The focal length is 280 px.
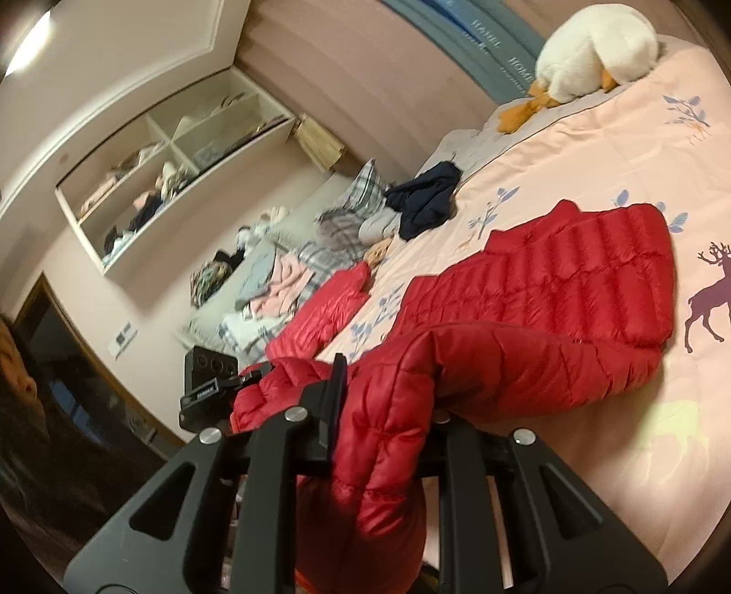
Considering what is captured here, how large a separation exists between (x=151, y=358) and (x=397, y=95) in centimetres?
219.2

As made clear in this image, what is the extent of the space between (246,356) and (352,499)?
1.161 meters

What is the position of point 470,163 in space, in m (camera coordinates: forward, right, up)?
(0.918, 0.389, 0.472)

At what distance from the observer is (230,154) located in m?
1.480

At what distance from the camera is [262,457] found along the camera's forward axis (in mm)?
60

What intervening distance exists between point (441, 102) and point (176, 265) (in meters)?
1.855

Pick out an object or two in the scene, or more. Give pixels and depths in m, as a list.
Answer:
- dark garment (425,196): 0.894 m

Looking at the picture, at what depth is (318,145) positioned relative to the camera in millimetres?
1766

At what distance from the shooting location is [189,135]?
54.13 inches

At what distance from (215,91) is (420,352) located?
2.459 metres

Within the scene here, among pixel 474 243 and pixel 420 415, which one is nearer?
pixel 420 415

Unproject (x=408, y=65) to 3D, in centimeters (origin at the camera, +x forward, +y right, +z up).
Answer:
(115.8, 23.2, 123.0)

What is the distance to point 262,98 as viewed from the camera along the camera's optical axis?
1.664 meters

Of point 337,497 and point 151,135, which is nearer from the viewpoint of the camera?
point 337,497

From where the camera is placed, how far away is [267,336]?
3.597 ft

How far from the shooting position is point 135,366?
128.8 cm

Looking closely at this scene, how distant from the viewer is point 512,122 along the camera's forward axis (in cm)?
79.9

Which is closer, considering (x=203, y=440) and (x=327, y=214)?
(x=203, y=440)
